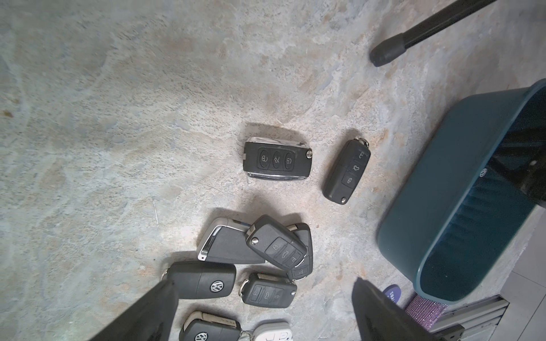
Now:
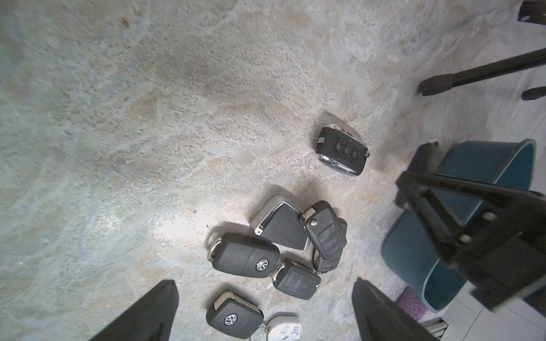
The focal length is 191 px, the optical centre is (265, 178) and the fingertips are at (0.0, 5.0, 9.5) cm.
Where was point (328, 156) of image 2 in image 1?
[255, 172]
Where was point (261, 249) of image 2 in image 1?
[210, 272]
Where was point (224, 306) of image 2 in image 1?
[191, 327]
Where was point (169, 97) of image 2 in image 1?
[73, 162]
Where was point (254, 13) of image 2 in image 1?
[129, 58]
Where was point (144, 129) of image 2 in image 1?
[61, 194]
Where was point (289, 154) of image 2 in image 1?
[220, 176]
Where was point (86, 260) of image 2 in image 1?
[53, 307]
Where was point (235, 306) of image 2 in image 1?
[203, 325]
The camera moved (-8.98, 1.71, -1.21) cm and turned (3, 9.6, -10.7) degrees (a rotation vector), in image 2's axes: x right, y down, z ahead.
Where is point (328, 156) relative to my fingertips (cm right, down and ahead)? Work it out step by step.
Same point in image 1: (255, 172)
Lens distortion: small
Without the rotation = (255, 172) rotated by (-3, -9.6, 10.7) degrees = (223, 177)
Shift in x = 223 - 328 = -105 px
Pixels from centre = 223 - 265 = -42 px
Depth = (focal length * move right - pixels from centre * move ahead) / shift = (191 * (-8.98) - (-42) * (-1.21)) / (-105) = (-1715.18 - 50.82) / (-105) = -1766 / (-105) = 16.8 cm
Right of the camera = (x - centre x) * depth / focal length = (328 - 265) * 16.8 / 191 = 5.5 cm
Down from the camera = (y - centre y) * depth / focal length = (156 - 178) * 16.8 / 191 = -1.9 cm
Offset = (right, down, depth) - fingertips = (5.5, -1.9, 16.8) - (0.0, 5.0, 9.5) = (5.5, -6.9, 7.3) cm
Between the fingers? no
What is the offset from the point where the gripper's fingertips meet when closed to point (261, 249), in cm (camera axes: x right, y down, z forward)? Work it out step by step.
Same point in image 1: (210, 272)
Lens distortion: small
Without the rotation = (210, 272) rotated by (-3, -9.6, 10.7) degrees = (151, 276)
Shift in x = 151 - 261 = -110 px
Pixels from centre = 151 - 265 = -114 px
Depth = (focal length * move right - pixels from centre * move ahead) / shift = (191 * (-8.98) - (-114) * (-1.21)) / (-110) = (-1715.18 - 137.94) / (-110) = -1853.12 / (-110) = 16.8 cm
Right of the camera ≈ -0.4 cm
Down from the camera ≈ 5.9 cm
Offset = (right, down, depth) - fingertips = (-0.4, 5.9, 16.8) - (0.0, 5.0, 9.5) = (-0.4, 0.9, 7.3) cm
Between the fingers? no
